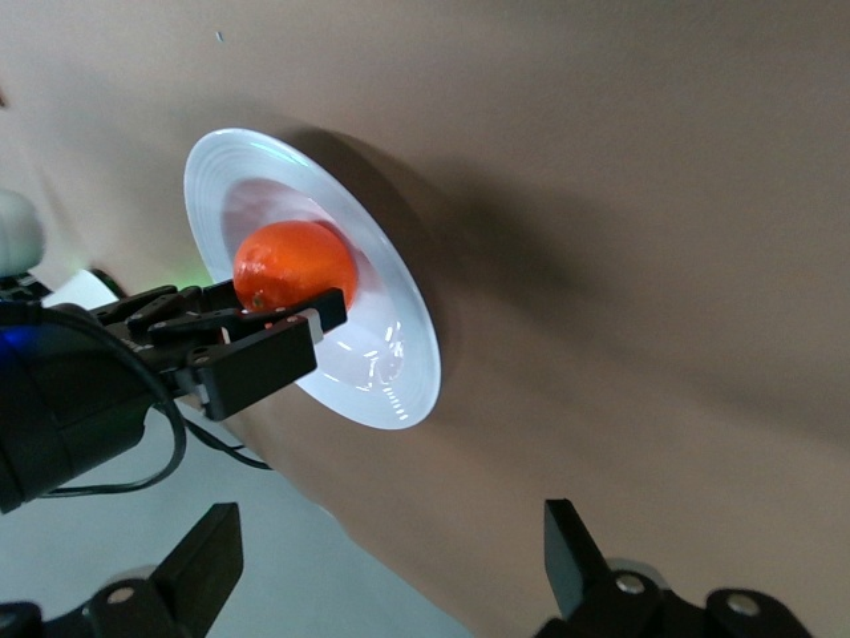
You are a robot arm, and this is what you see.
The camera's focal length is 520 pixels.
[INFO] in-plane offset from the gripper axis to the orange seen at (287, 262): 6.5 centimeters to the left / 7.8 centimeters up.
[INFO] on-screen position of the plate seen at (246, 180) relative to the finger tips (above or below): Above.
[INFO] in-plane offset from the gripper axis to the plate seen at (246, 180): 9.6 centimeters to the left / 12.6 centimeters up.
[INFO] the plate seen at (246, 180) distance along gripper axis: 15.8 centimeters.
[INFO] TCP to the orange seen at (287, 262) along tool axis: 13.0 centimeters.
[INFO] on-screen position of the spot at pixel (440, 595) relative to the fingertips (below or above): Below.
